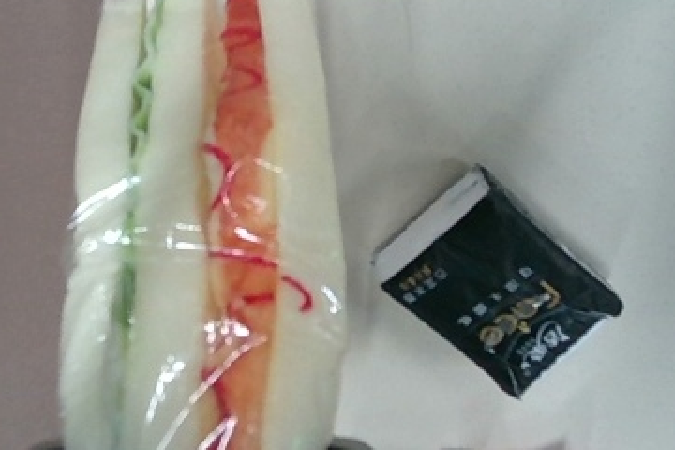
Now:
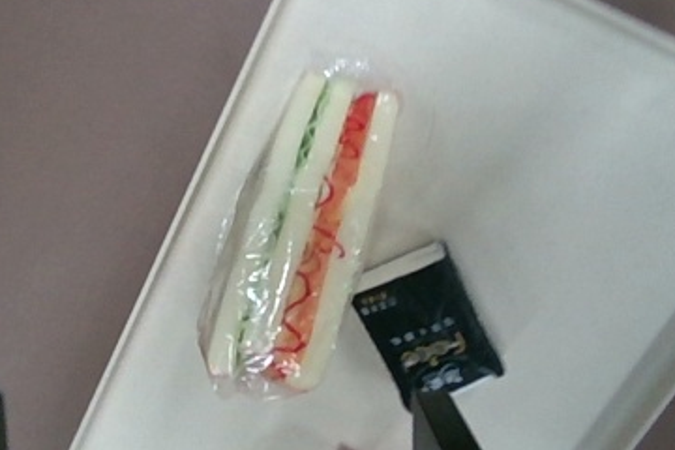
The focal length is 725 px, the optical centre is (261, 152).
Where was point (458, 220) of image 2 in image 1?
[489, 129]
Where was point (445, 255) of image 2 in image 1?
[489, 186]
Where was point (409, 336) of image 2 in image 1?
[480, 308]
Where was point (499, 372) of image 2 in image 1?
[615, 310]
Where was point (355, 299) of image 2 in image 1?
[386, 287]
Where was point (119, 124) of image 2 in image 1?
[1, 173]
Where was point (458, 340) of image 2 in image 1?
[547, 290]
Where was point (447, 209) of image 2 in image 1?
[468, 120]
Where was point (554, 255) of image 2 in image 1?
[634, 127]
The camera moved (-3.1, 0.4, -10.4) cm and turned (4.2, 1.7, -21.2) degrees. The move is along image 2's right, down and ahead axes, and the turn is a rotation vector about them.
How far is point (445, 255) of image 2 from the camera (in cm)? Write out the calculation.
Same point in image 1: (489, 186)
Lens distortion: small
Corrected for the turn = (489, 186) rotated by (-4.2, -1.7, 21.2) degrees = (431, 314)
Disparity in y = 314 - 255 = 59 px
Pixels from centre = 314 - 152 = 162 px
Depth = (focal length · move down - pixels from centre · move ahead) / disparity = (725 · 0.4 - 162 · (-10.4)) / 59 = (290 - (-1684.8)) / 59 = 1974.8 / 59 = 33.5 cm
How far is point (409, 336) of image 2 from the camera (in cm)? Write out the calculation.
Same point in image 1: (480, 308)
Lens distortion: small
Corrected for the turn = (480, 308) rotated by (-4.2, -1.7, 21.2) degrees = (380, 428)
Disparity in y = 428 - 336 = 92 px
Pixels from centre = 428 - 152 = 276 px
Depth = (focal length · move down - pixels from centre · move ahead) / disparity = (725 · 0.4 - 276 · (-10.4)) / 92 = (290 - (-2870.4)) / 92 = 3160.4 / 92 = 34.4 cm
